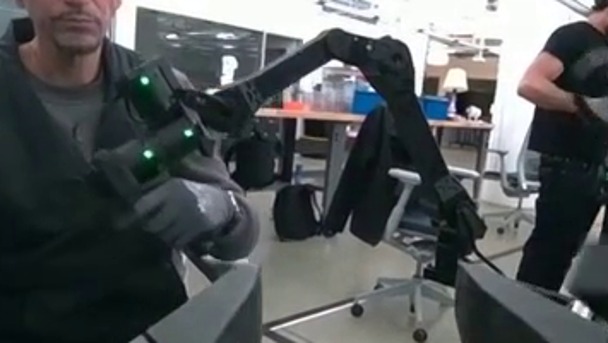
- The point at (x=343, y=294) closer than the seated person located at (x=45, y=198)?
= No.
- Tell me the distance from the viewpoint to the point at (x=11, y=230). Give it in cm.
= 68.5
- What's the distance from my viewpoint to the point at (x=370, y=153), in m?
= 2.970
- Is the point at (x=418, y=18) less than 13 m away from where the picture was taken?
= Yes.
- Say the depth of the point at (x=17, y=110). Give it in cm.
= 69.5
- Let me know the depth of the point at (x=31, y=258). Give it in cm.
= 69.6
